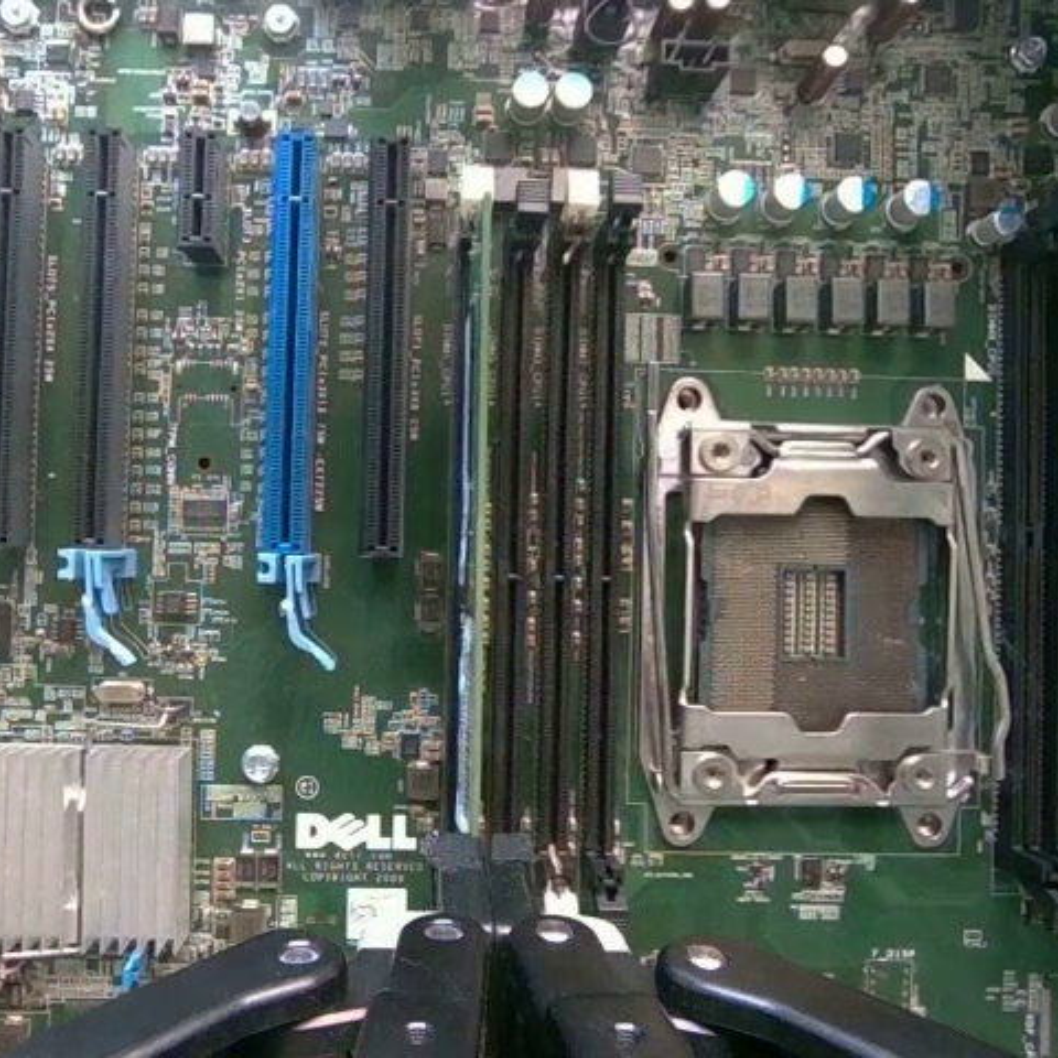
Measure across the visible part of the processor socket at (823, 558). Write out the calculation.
Actual size ~ 8.4 cm
Edges: (823, 426), (823, 805)
Size in the image = 805 - 426 = 379 px
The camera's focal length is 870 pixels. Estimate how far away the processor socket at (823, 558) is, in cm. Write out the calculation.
Distance = focal length * actual size / size in the image = 870 * 8.4 / 379 = 19.3 cm
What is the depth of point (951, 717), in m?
0.191
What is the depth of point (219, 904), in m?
0.190
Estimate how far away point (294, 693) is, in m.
0.192
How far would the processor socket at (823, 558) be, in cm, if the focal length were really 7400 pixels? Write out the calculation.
Distance = focal length * actual size / size in the image = 7400 * 8.4 / 379 = 164.0 cm
